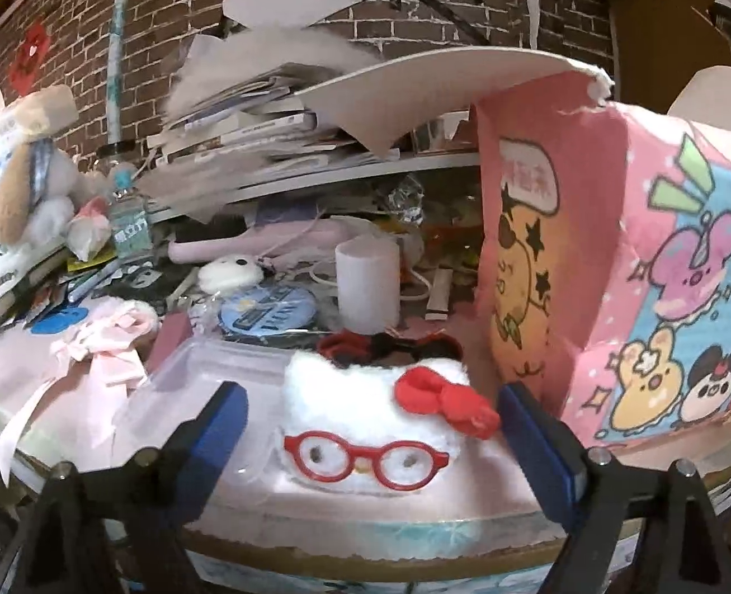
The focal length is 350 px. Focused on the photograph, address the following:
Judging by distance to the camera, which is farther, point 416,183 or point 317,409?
point 416,183

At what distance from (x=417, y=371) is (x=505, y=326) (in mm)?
66

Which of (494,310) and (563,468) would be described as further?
(494,310)

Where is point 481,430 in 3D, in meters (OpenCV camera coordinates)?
(0.036, 0.042, 0.097)

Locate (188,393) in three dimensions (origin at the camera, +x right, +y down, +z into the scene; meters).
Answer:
(-0.097, 0.053, 0.165)

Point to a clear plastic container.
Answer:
(207, 376)

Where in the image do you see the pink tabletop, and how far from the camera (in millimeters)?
(319, 499), 114 millimeters

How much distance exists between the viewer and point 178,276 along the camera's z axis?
0.866 feet

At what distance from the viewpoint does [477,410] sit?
0.313 ft

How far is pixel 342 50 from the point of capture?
43.7 centimetres

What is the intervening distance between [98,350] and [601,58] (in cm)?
95.6

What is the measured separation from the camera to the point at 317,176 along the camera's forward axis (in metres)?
0.34

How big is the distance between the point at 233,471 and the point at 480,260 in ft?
0.61

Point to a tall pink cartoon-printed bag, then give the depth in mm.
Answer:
(654, 275), 69 mm

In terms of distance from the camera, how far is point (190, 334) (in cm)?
20.2

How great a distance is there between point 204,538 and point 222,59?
0.61 m

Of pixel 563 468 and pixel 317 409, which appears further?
pixel 317 409

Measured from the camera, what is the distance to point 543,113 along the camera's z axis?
86 mm

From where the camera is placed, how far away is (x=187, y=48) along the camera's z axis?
465 millimetres

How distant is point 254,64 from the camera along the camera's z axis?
1.381 feet
